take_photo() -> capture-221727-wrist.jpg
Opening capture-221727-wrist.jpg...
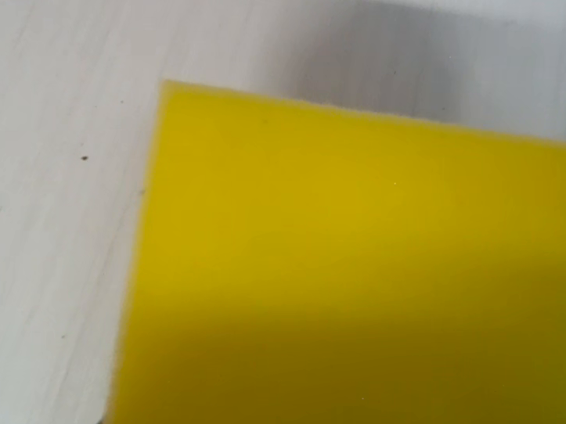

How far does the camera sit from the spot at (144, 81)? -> about 5.5 in
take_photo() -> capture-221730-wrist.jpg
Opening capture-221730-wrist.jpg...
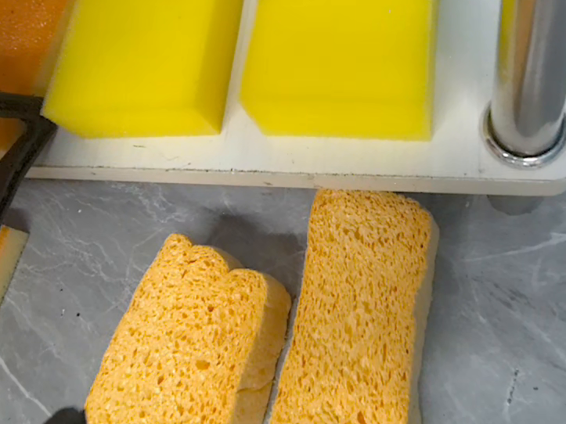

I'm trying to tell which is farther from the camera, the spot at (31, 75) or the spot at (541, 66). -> the spot at (31, 75)
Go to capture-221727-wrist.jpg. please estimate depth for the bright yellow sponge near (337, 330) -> about 3.1 in
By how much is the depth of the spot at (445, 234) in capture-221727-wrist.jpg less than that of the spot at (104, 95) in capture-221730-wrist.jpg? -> 5.6 in
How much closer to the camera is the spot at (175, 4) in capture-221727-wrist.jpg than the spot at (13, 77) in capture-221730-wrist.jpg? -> 4.1 in
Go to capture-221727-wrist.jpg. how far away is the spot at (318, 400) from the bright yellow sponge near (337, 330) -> about 0.4 in
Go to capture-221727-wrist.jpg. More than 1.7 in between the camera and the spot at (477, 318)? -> yes
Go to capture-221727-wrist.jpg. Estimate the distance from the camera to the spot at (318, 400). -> about 3.2 in
